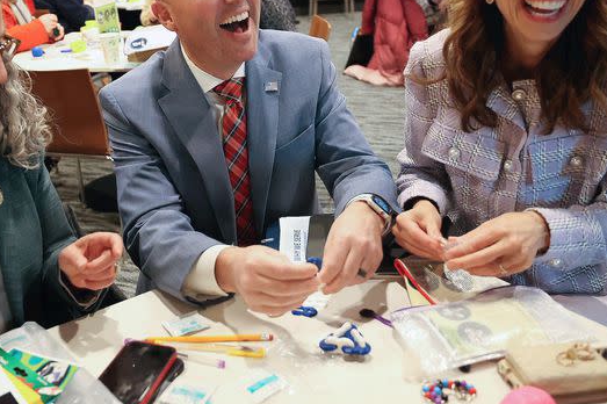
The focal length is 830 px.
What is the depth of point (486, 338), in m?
0.91
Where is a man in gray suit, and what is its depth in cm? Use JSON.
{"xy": [229, 157], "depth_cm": 128.2}
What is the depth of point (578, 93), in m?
1.09
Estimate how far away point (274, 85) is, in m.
1.29
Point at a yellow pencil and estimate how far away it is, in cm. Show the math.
Location: (210, 338)
Edge pixels: (144, 339), (272, 337)
Span in pixels = sqrt((272 - 144)**2 + (339 - 337)**2) = 128 px
True span ~ 14.7 cm
Depth = focal length * true span / span in pixels = 830 * 14.7 / 128 = 95.3 cm
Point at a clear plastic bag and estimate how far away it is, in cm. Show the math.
Location: (483, 326)
Edge pixels: (399, 338), (571, 315)
Span in pixels = sqrt((571 - 399)**2 + (338 - 315)**2) = 174 px
True span ~ 19.5 cm
Depth = focal length * true span / span in pixels = 830 * 19.5 / 174 = 93.0 cm
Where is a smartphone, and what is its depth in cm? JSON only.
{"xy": [575, 375], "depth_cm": 83.0}
